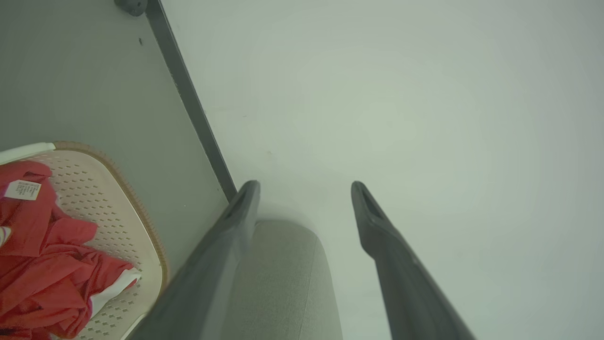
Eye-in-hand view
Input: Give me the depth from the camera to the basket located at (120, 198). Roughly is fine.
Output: About 33 centimetres
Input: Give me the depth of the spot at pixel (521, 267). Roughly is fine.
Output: About 76 centimetres
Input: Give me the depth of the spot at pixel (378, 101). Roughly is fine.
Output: About 55 centimetres
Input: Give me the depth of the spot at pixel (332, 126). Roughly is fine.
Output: About 60 centimetres
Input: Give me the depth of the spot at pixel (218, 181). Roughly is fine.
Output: About 76 centimetres
